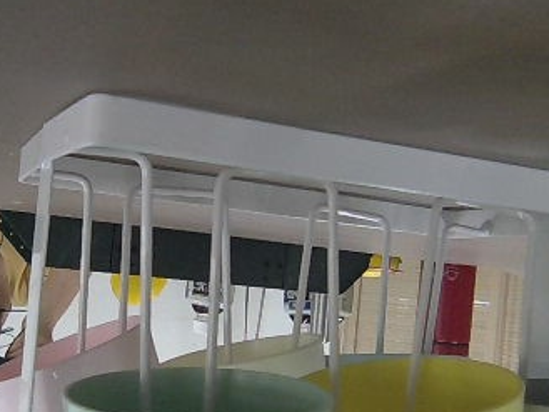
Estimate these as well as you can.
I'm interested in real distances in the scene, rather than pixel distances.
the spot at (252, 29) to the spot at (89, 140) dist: 7.3 centimeters
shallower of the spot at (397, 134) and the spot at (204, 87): The spot at (204, 87)
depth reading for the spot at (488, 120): 21.1 centimeters
